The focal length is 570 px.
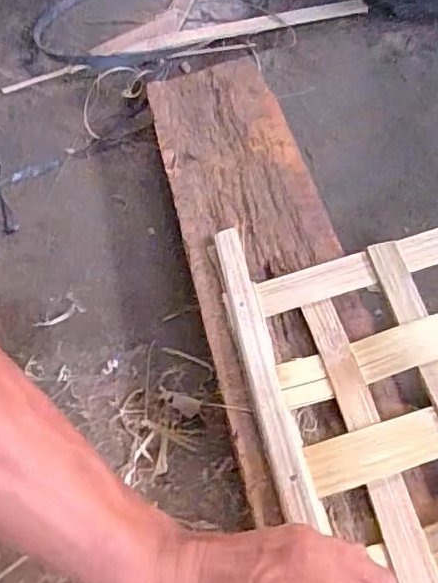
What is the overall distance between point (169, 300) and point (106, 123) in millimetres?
217

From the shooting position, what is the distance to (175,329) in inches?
17.84

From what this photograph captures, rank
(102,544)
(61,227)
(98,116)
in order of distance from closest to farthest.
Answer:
(102,544)
(61,227)
(98,116)

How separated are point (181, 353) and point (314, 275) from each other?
122mm

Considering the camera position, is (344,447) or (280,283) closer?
(344,447)

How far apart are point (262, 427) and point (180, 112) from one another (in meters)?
0.285

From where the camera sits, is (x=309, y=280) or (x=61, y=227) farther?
(x=61, y=227)

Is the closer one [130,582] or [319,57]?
[130,582]

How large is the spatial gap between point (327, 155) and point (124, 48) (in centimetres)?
24.2

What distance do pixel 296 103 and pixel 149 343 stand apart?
10.82 inches

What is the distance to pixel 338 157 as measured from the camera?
1.681ft

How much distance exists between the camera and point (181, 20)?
0.581 metres

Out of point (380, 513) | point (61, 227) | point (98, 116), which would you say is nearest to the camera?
point (380, 513)

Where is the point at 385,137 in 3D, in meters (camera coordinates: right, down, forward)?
(0.158, -0.147, 0.514)

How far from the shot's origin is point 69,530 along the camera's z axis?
26.6 centimetres

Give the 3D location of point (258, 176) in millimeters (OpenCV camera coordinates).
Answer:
(32, -94, 453)

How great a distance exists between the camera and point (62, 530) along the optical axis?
0.870 feet

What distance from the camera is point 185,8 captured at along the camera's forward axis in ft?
1.924

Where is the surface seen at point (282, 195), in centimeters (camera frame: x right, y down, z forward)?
(5.1, -7.7, 44.2)

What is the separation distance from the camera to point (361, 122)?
0.523 metres

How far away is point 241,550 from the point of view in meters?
0.288

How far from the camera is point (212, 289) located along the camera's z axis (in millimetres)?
410

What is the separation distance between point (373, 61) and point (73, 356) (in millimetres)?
407
